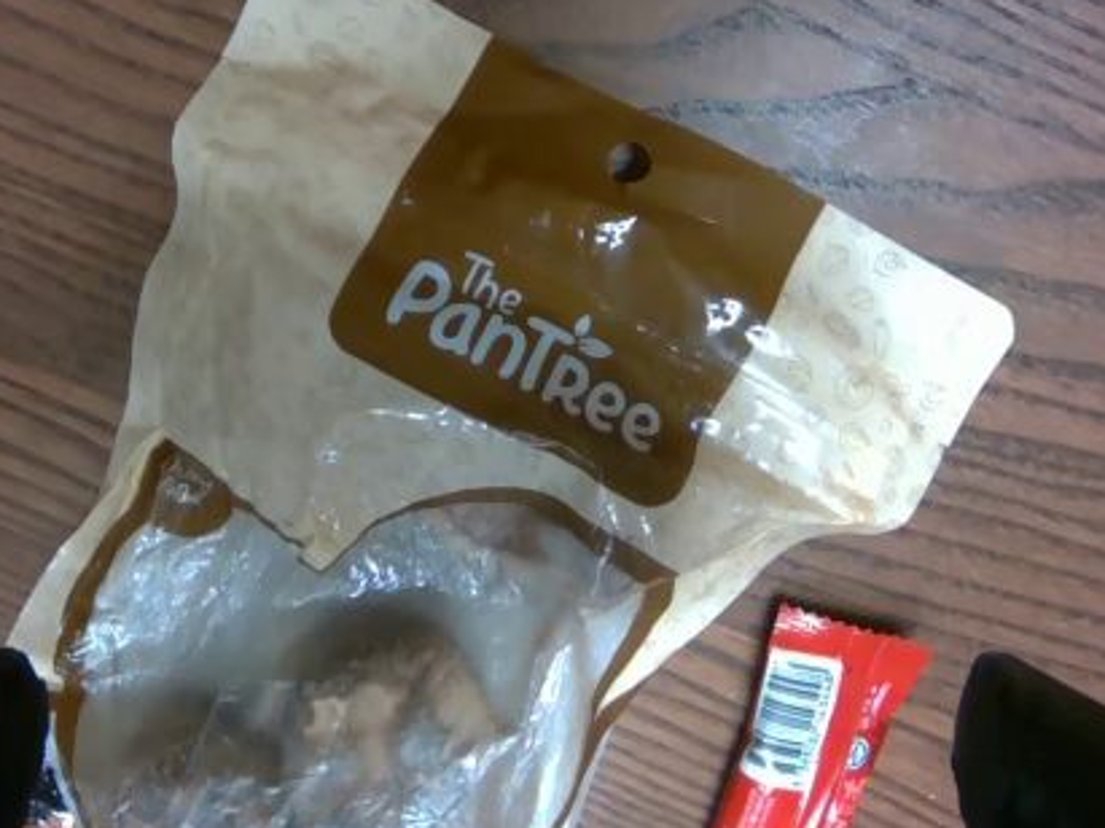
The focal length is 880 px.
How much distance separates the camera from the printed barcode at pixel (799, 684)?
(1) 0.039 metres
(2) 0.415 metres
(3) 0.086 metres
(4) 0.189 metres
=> 4
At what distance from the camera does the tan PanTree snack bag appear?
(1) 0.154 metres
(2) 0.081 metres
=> 1
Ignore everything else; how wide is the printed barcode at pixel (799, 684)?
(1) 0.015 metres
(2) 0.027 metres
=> 1
